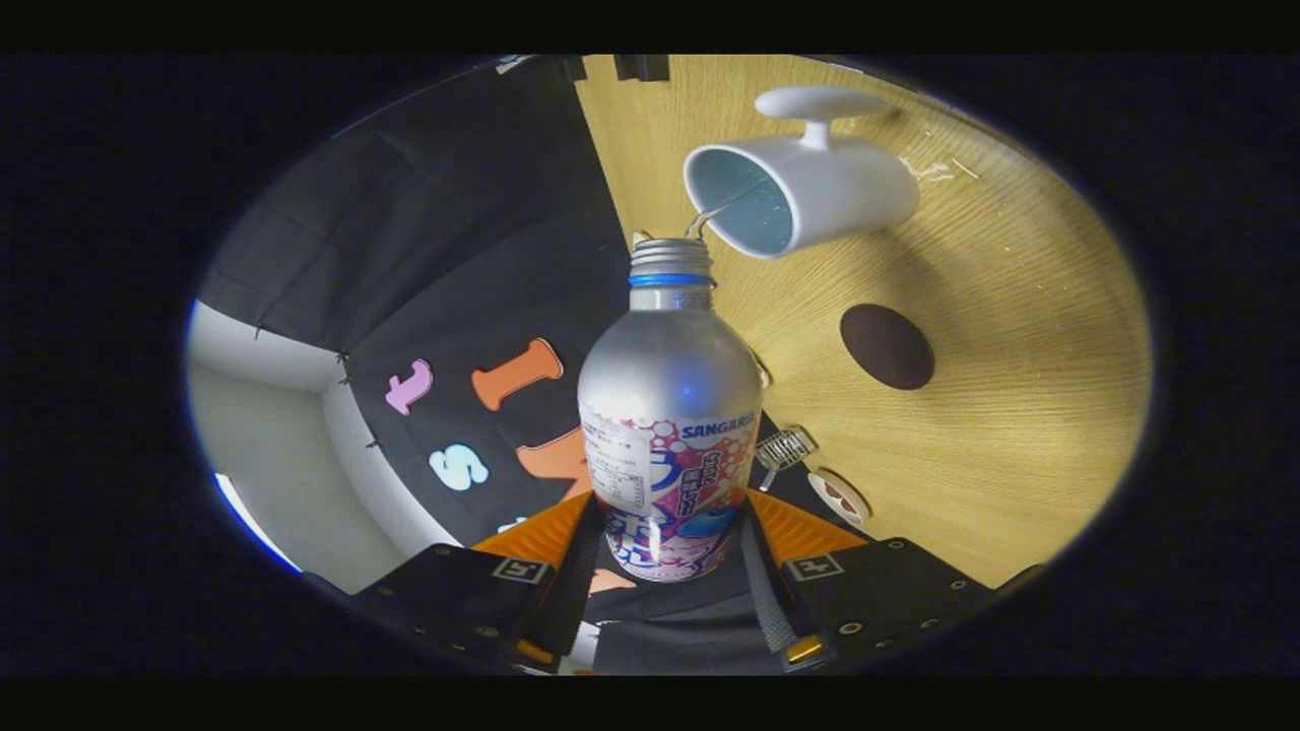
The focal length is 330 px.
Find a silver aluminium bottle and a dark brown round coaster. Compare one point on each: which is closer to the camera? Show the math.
Silver aluminium bottle: at (669, 406), depth ≈ 9.1 cm
Dark brown round coaster: at (886, 345), depth ≈ 18.3 cm
Comparison: 9.1 < 18.3
Closer to the camera: silver aluminium bottle
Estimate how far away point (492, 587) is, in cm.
6.1
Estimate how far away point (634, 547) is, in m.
0.117
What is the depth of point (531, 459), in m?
0.814
